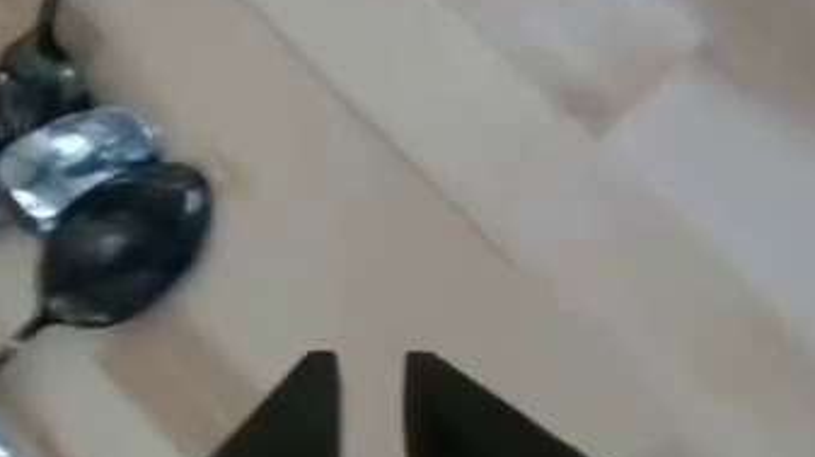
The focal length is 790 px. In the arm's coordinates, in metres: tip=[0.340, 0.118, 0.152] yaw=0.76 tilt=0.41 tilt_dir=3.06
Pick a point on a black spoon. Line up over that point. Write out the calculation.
Black spoon: pixel (124, 247)
Where the gripper would land: (465, 285)
Gap right in the image ≈ -0.113 m
Gap up in the image ≈ 0.012 m
Image right, in the arm's axes = (cos(yaw), sin(yaw)) = (cos(0.76), sin(0.76)) = (0.725, 0.689)
Image up, in the arm's axes = (-sin(yaw), cos(yaw)) = (-0.689, 0.725)
Move = gap right × image right + gap up × image up = -0.113 × (0.725, 0.689) + 0.012 × (-0.689, 0.725) = (-0.090, -0.069) m
Goal = tip + move = (0.340, 0.118) + (-0.090, -0.069) = (0.250, 0.049) m
Distance to move = √((-0.090)² + (-0.069)²) = 0.113 m
Lined up before moving (within 0.02 m)? 0.113 ≥ 0.02, so no
